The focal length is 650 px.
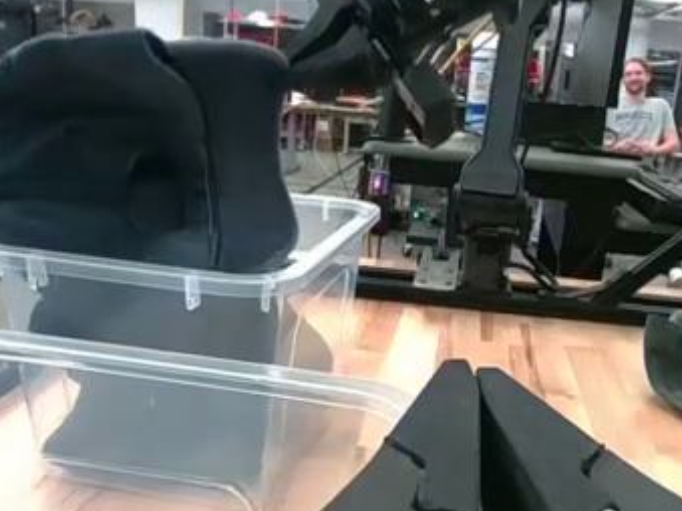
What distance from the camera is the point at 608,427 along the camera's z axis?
0.495 meters

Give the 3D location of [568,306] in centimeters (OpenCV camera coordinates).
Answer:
(26.7, 6.0, 73.7)

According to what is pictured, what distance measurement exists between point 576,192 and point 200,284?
2.805ft

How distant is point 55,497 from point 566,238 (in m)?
0.915

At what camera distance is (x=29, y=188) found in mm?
401

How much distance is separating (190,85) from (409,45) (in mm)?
164

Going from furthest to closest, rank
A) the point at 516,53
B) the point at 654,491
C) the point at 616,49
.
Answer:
1. the point at 616,49
2. the point at 516,53
3. the point at 654,491

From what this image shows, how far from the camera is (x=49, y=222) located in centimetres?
41.2

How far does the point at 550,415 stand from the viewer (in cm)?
8.1

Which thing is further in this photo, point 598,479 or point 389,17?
point 389,17

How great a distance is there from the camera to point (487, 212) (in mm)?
740

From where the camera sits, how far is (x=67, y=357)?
0.274m

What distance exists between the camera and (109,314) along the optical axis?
0.408m

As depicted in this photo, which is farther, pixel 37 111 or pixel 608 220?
pixel 608 220

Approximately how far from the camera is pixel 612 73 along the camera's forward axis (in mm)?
1035

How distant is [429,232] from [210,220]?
490 mm

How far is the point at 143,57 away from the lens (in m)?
0.368

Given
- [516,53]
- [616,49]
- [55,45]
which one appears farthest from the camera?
[616,49]

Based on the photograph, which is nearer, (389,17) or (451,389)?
(451,389)

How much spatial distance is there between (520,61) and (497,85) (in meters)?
0.033

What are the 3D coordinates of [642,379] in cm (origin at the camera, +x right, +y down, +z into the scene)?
(28.7, 11.7, 58.3)

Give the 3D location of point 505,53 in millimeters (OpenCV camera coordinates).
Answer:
(172, -209, 664)

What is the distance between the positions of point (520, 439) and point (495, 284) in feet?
2.366
